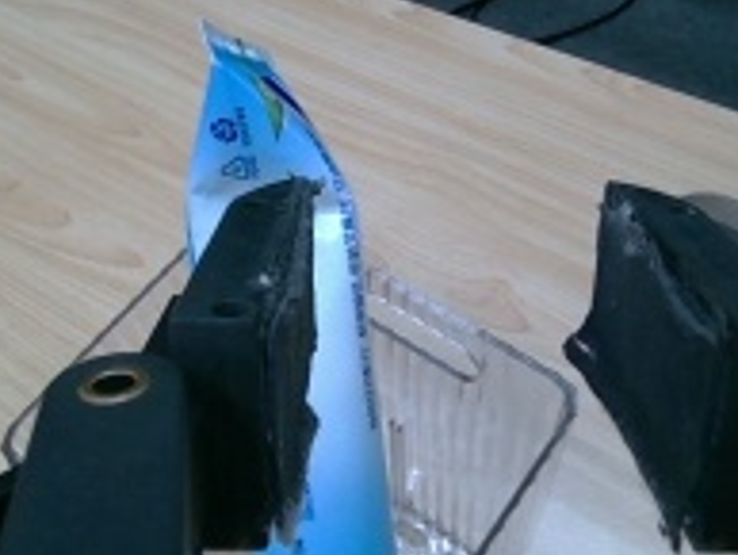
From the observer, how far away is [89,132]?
43.9 cm

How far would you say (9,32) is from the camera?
50.7 centimetres

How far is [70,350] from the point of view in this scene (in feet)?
1.149

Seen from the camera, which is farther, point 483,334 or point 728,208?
point 728,208

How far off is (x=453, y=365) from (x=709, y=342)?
0.464 ft

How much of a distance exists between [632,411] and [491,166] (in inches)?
12.42

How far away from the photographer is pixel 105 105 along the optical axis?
45.2 centimetres

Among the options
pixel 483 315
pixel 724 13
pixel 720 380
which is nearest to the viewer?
pixel 720 380

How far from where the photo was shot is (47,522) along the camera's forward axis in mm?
57

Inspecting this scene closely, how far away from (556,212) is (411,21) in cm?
17.1

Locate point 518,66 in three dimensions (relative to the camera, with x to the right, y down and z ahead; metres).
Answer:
(0.082, -0.115, 0.446)

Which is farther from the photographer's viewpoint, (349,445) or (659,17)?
(659,17)

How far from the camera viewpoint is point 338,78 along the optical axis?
452 millimetres

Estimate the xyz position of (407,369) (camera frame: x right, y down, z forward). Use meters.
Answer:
(0.011, 0.025, 0.232)

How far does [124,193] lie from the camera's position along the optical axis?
40.7 centimetres

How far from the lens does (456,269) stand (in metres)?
0.361

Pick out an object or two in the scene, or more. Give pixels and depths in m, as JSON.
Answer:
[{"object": "packet", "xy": [342, 526], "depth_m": 0.183}]

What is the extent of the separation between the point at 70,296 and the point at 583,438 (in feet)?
0.735
